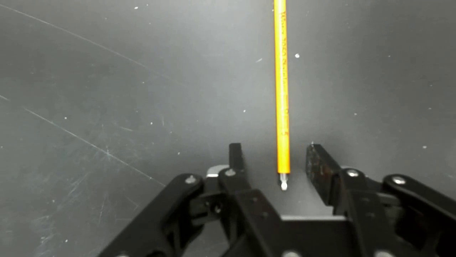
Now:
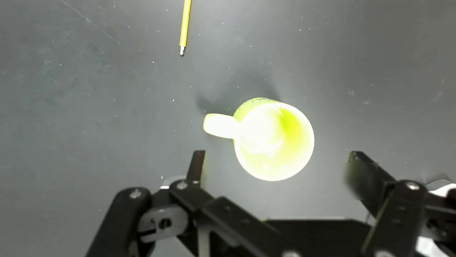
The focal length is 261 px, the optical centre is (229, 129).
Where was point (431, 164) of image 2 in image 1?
out of view
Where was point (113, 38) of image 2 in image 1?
[153, 179]
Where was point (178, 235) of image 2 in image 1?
on the gripper
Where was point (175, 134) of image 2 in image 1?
out of view
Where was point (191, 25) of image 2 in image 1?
[293, 130]
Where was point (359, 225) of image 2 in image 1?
on the gripper
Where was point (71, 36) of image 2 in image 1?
[83, 187]
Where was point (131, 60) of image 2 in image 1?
hidden
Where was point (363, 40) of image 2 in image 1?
out of view
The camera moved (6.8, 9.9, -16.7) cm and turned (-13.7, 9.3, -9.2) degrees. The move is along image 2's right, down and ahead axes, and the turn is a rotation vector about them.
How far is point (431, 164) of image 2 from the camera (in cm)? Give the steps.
In image 1: out of view, so can't triangulate
Depth ~ 40.3 cm
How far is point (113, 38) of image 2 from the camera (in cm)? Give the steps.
In image 1: (153, 179)
Lens distortion: small
Corrected for the turn = (153, 179) rotated by (13.7, -9.3, 9.2) degrees = (103, 100)
Disparity in y = 100 - 38 = 62 px
Pixels from centre = 100 - 129 = -29 px
Depth = (focal length * move down - pixels from centre * move ahead) / disparity = (261 * 9.9 - (-29) * (-16.7)) / 62 = (2583.9 - 484.3) / 62 = 2099.6 / 62 = 33.9 cm
